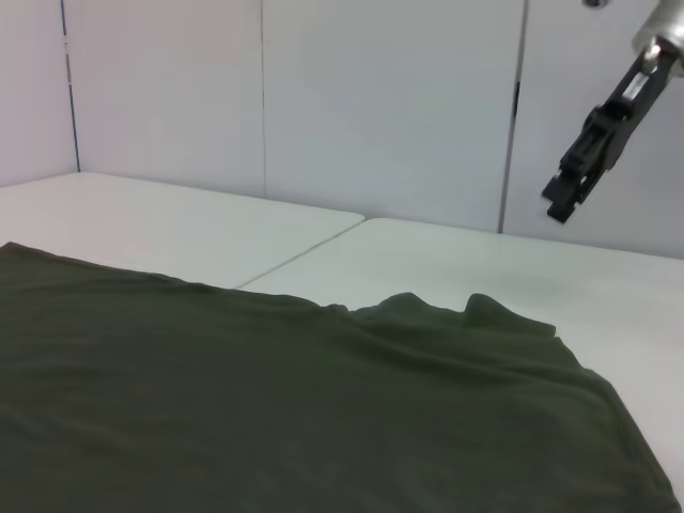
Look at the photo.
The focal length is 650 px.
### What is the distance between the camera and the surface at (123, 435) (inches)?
About 15.3 inches

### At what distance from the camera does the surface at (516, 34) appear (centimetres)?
About 76.2 centimetres

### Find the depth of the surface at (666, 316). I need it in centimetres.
About 58.7 centimetres

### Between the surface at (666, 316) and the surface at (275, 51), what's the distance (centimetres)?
About 59.3 centimetres

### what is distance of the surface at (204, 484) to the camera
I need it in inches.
About 13.7 inches

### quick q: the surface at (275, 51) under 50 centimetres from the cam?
No

